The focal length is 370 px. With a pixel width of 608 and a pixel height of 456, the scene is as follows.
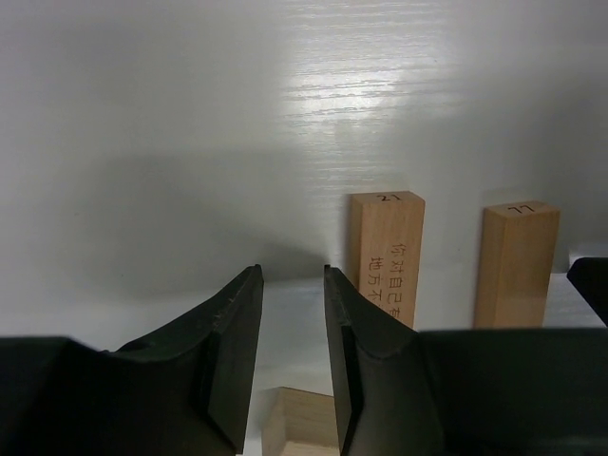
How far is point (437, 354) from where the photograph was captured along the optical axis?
33 millimetres

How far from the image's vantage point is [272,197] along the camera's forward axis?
142mm

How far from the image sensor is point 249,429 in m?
0.18

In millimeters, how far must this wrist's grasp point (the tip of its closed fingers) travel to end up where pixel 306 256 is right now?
10

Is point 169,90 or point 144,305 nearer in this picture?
point 169,90

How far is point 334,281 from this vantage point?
0.12 metres

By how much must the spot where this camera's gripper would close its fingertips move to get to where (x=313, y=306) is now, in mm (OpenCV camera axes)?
(9, 15, 12)

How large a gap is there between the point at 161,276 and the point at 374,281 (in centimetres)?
8.4

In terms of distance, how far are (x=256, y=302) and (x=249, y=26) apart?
0.10 meters

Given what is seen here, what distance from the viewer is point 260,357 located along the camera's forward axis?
0.17 metres

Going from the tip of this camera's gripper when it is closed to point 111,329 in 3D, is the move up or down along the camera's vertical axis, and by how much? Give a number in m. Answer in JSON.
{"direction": "down", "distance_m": 0.023}

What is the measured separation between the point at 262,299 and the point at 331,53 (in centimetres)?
9.9

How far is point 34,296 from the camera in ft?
0.47

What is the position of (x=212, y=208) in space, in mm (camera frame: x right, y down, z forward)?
(-36, -8, 141)

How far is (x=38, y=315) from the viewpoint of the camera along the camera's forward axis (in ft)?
0.48

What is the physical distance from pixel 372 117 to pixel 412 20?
1.36 inches

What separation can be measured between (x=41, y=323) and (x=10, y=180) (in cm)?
5.8

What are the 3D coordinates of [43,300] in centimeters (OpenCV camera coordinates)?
(-10.3, 2.8, 14.3)

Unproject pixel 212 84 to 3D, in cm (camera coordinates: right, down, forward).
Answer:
(-3.2, -4.9, 12.6)

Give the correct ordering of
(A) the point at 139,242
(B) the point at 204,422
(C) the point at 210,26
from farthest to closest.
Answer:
(A) the point at 139,242 > (C) the point at 210,26 > (B) the point at 204,422

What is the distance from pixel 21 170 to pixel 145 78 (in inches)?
2.12

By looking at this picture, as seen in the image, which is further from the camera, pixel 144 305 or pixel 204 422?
pixel 144 305

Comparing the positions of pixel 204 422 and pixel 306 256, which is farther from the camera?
pixel 306 256

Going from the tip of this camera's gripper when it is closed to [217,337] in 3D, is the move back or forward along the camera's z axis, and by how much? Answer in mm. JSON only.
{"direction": "back", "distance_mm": 68}

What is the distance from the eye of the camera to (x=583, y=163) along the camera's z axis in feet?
0.51

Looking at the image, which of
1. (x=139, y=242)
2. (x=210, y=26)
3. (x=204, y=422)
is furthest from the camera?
(x=139, y=242)

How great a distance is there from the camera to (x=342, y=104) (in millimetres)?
134
